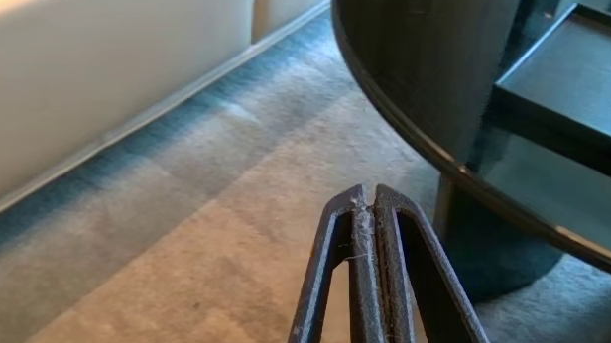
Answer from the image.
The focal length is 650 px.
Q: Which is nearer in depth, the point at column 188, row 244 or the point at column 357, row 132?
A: the point at column 188, row 244
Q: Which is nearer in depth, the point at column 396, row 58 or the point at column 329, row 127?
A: the point at column 396, row 58
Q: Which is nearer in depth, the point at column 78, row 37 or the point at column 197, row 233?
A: the point at column 78, row 37
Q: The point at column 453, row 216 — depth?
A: around 92.1 cm
